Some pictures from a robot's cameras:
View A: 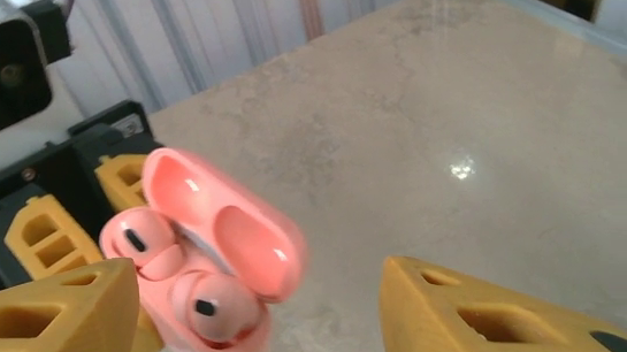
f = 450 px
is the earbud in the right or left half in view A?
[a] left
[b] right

[a] left

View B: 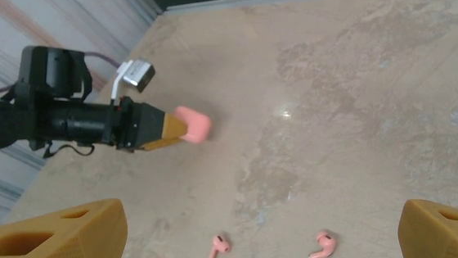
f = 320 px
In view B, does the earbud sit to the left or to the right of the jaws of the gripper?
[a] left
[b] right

[b] right

